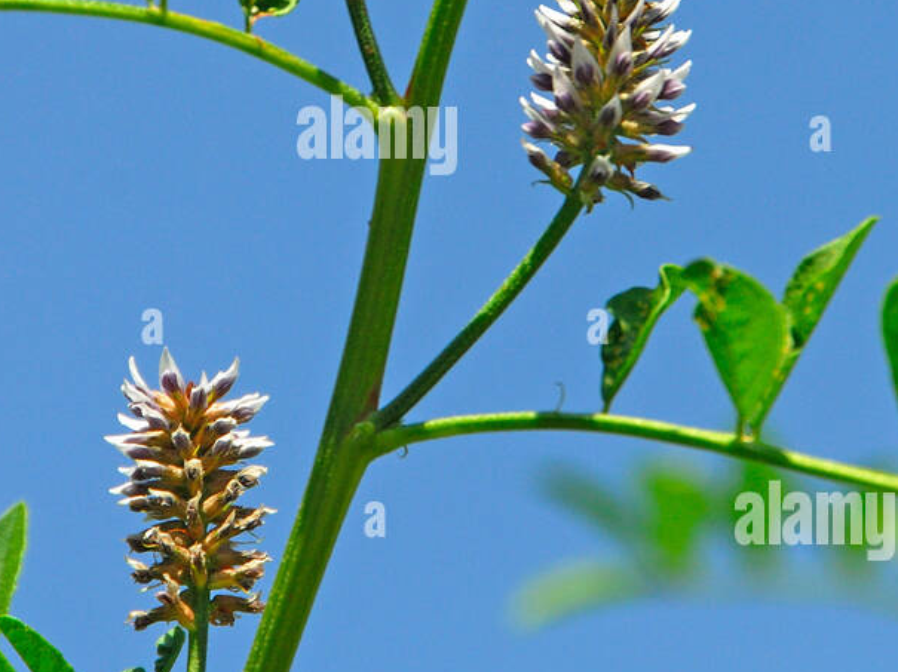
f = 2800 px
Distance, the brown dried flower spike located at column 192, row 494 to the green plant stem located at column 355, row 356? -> 1.6 inches
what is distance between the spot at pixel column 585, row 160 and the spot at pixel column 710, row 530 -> 3.0 inches
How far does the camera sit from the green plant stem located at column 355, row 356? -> 12.9 inches
